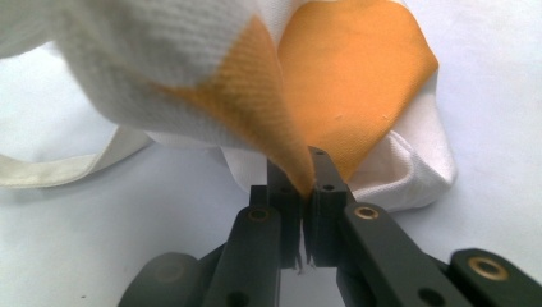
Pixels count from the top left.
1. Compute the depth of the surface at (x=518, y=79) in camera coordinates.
Maybe 19.7 centimeters.
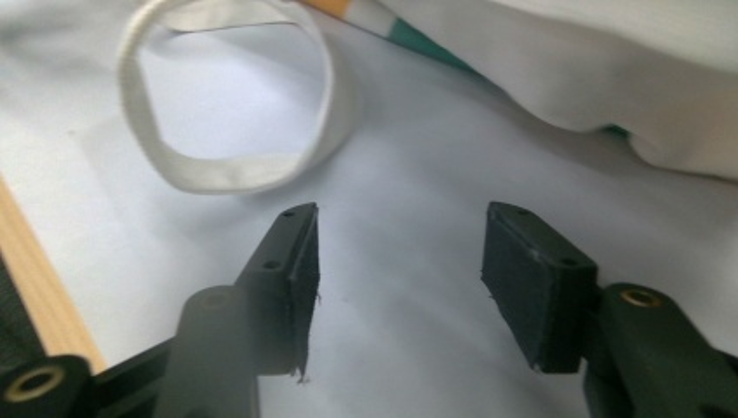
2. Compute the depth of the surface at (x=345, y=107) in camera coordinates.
Maybe 17.5 centimeters.
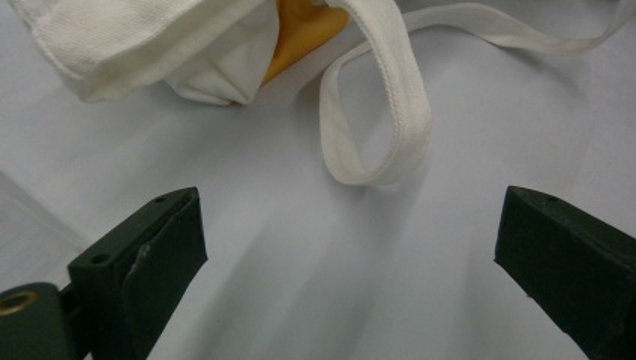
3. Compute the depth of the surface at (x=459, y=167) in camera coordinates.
Maybe 17.9 centimeters.
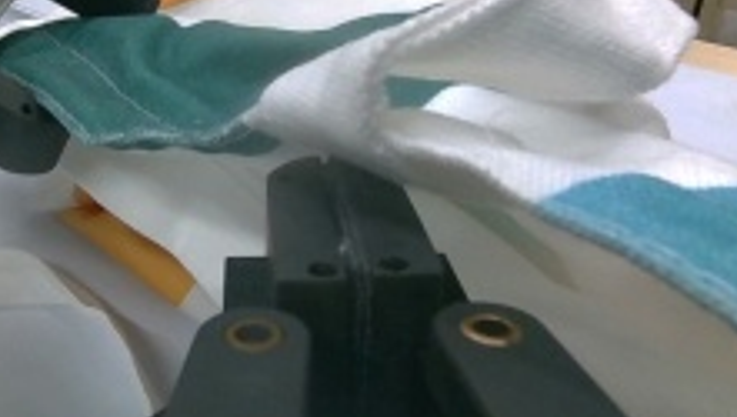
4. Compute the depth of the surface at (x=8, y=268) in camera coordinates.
Maybe 27.4 centimeters.
